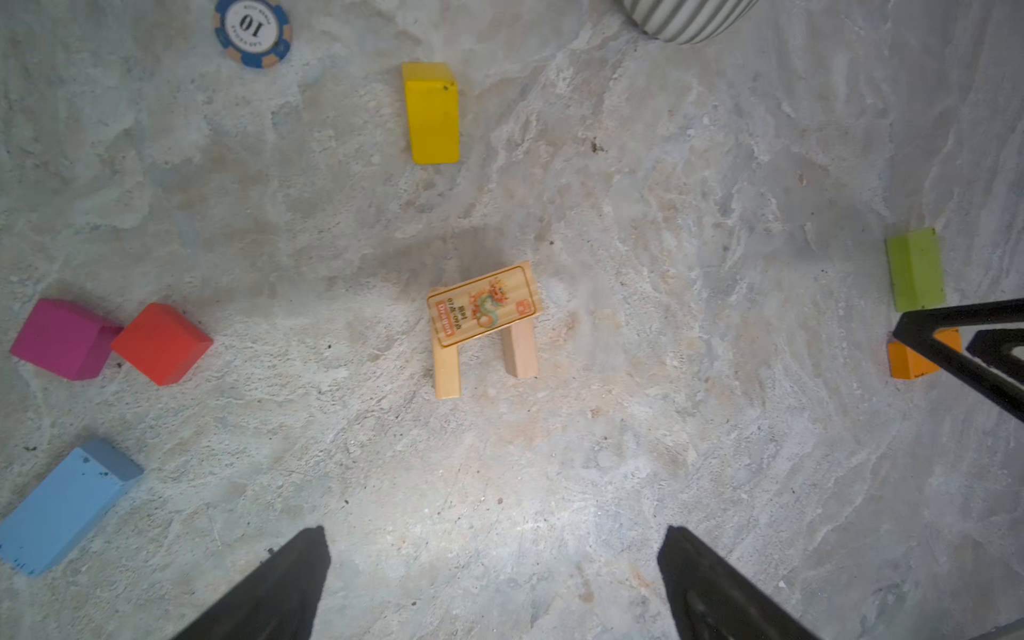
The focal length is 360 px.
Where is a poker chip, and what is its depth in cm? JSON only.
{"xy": [254, 31], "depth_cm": 20.6}
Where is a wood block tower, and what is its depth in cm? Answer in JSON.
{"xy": [481, 327], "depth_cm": 19.4}
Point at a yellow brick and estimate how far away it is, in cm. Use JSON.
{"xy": [431, 111], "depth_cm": 20.8}
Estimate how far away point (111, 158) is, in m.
0.197
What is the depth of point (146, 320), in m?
0.189
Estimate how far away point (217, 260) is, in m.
0.208
